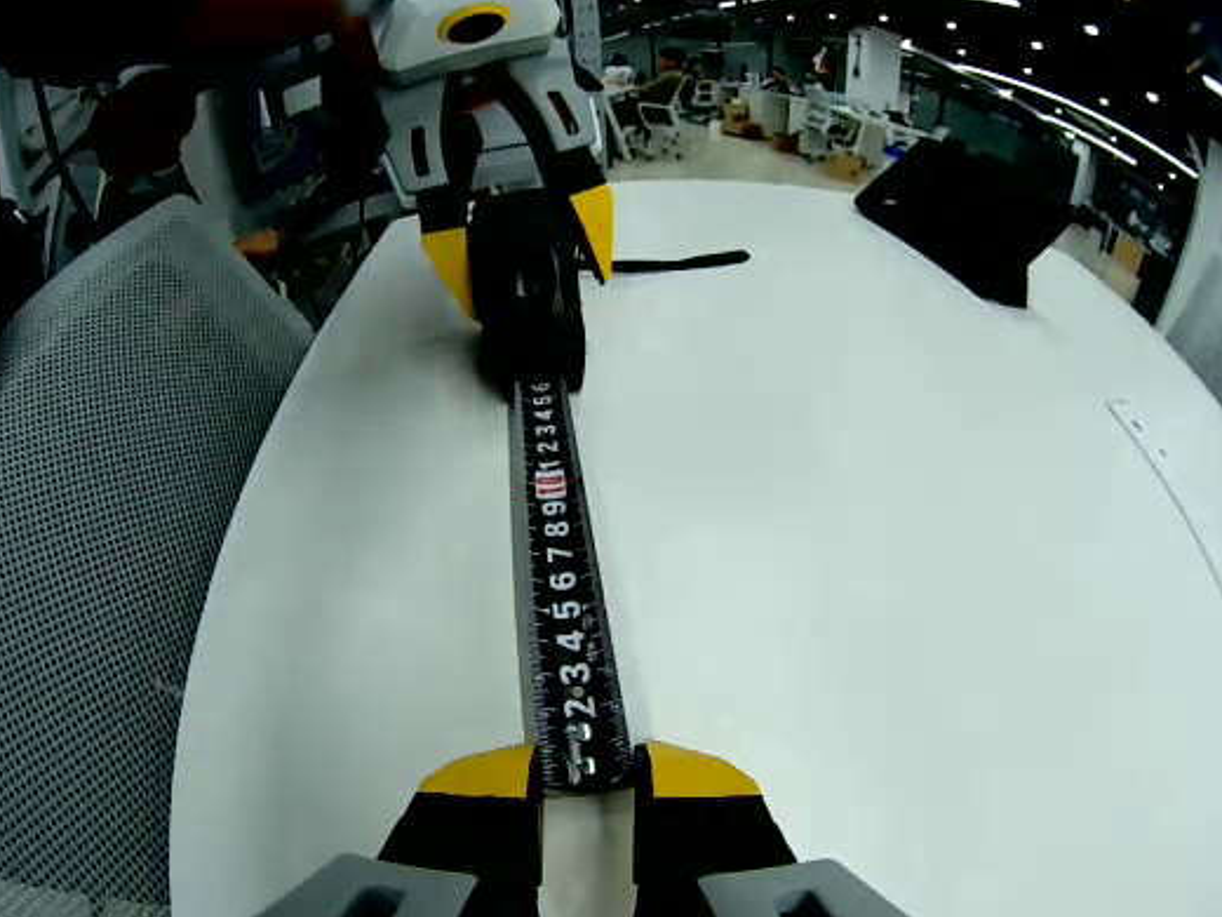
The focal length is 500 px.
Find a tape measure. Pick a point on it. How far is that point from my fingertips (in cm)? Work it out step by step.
Where the fingertips would meet: pixel (606, 726), depth: about 12.5 cm
Tape measure: pixel (581, 737), depth: about 11.5 cm
Ahead = object depth - fingertip depth = 11.5 - 12.5 = -1.0 cm
Right of the fingertips: about -0.6 cm
Down from the fingertips: about -0.2 cm
Straight-line distance = sqrt(ahead^2 + right^2 + down^2) = sqrt((-1.0)^2 + (-0.6)^2 + (-0.2)^2) = 1.2 cm
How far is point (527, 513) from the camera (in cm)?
16.7
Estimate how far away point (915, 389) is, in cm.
22.3
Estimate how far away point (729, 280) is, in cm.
29.8
